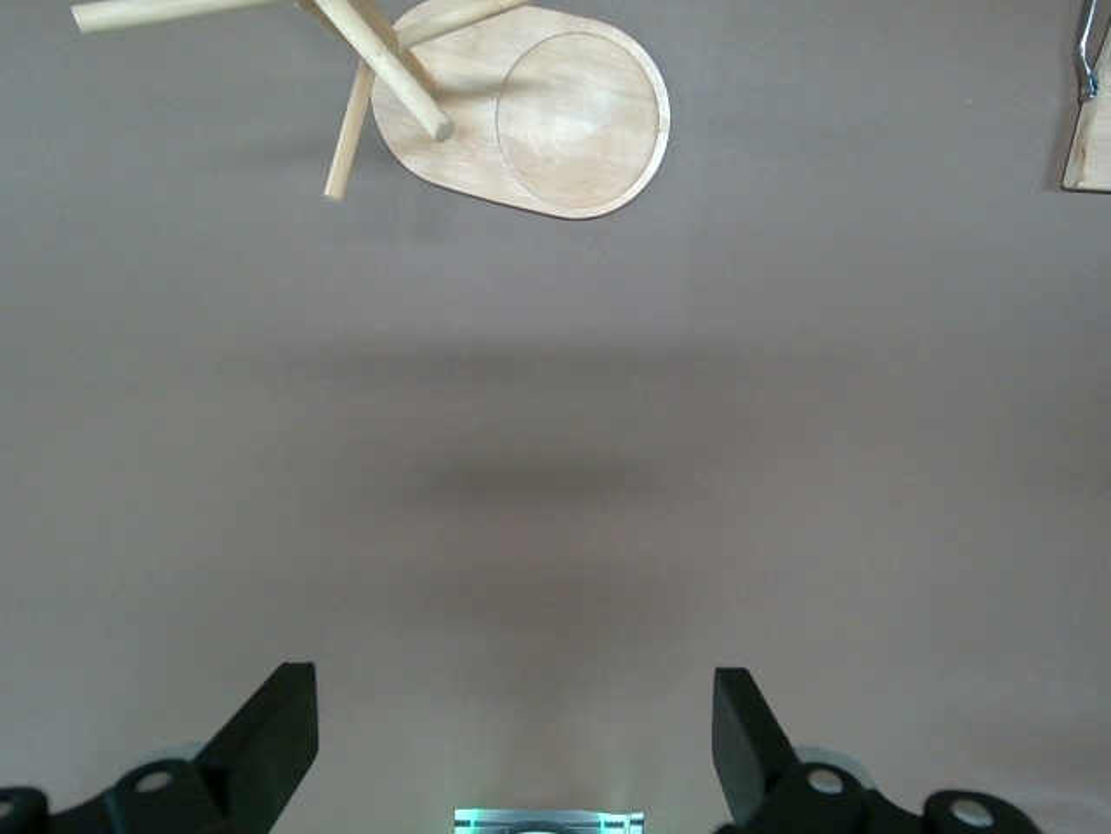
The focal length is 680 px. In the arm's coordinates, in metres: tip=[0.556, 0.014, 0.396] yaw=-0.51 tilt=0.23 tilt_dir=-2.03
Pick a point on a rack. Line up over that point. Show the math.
Rack: at (556, 122)
Spot straight below the gripper: (540, 344)
Offset right in the image: about 0.016 m
Offset up in the image: about 0.165 m
Image right, in the arm's axes = (cos(yaw), sin(yaw)) = (cos(-0.51), sin(-0.51)) = (0.873, -0.488)
Image up, in the arm's axes = (-sin(yaw), cos(yaw)) = (0.488, 0.873)
Move = offset right * image right + offset up * image up = 0.016 * (0.873, -0.488) + 0.165 * (0.488, 0.873) = (0.094, 0.136) m
Target = tip + move = (0.556, 0.014) + (0.094, 0.136) = (0.650, 0.150) m
Length of the move = sqrt(0.094^2 + 0.136^2) = 0.165 m
Lined up to begin with (within 0.02 m)? 0.165 >= 0.02, so no
